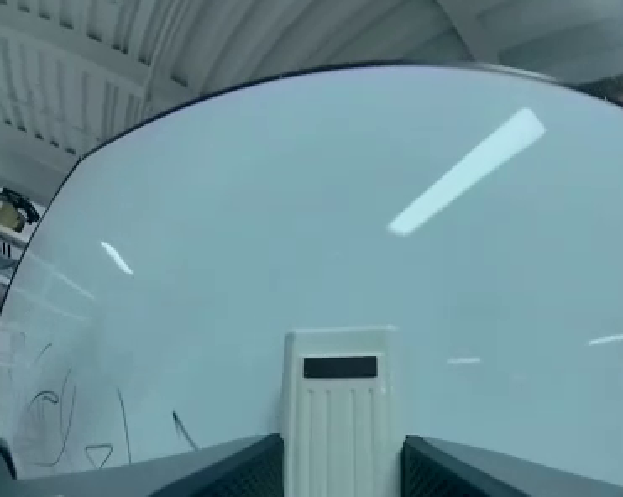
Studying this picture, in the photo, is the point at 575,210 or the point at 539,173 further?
the point at 539,173

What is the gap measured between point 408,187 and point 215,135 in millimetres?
265

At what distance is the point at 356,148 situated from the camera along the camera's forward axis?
0.736 feet

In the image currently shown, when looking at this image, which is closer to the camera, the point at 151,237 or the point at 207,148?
the point at 151,237

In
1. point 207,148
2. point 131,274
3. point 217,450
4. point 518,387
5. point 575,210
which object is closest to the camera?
point 217,450

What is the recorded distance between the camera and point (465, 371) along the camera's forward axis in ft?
0.342

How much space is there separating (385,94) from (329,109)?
0.213 ft

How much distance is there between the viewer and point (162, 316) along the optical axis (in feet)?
0.597

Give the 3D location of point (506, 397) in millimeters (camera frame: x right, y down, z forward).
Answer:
(99, 71, 91)

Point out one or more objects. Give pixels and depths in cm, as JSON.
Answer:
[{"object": "white ribbed eraser", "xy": [343, 454], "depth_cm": 7.5}]

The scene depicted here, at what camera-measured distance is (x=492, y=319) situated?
0.114 metres

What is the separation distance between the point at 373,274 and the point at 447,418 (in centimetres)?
9.2

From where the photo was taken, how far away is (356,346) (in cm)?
9.3

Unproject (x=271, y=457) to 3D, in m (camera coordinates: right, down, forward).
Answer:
(-0.018, 0.075, 0.073)

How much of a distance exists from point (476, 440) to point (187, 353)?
18.4 cm

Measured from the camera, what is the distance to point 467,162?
184 millimetres

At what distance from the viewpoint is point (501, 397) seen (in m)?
0.092

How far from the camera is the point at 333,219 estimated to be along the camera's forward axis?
0.601ft
